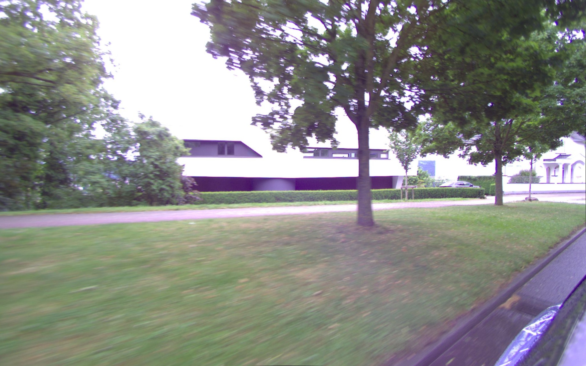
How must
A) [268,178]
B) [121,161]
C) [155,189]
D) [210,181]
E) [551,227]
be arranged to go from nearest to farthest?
[551,227] < [155,189] < [121,161] < [268,178] < [210,181]

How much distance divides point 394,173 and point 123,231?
3013 centimetres

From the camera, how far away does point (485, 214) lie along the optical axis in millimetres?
9882

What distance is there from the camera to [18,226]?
6.90 metres

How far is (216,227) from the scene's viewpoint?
274 inches

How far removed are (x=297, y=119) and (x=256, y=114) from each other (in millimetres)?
1428

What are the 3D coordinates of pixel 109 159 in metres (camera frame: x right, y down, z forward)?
(-8.74, -0.92, 14.70)

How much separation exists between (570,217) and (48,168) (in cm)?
3188

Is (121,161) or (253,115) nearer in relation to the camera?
(253,115)

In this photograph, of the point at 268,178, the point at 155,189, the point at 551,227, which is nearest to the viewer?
the point at 551,227

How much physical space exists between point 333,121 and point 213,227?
4.18 meters

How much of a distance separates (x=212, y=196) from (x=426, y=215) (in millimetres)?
16064

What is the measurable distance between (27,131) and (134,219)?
11.0 meters

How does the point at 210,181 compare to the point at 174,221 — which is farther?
the point at 210,181

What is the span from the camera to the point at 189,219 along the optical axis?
8.71 metres

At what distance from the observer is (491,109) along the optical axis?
6.97m

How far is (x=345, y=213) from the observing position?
10677 millimetres

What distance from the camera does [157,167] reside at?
625 inches

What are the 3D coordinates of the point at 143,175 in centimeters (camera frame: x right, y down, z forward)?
(-699, -18, 1457)

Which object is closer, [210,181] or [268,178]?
[268,178]

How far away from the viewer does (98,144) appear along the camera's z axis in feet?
48.3

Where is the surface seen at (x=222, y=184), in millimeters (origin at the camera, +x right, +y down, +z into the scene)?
(-7186, 513, 32508)

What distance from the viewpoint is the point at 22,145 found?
1825cm
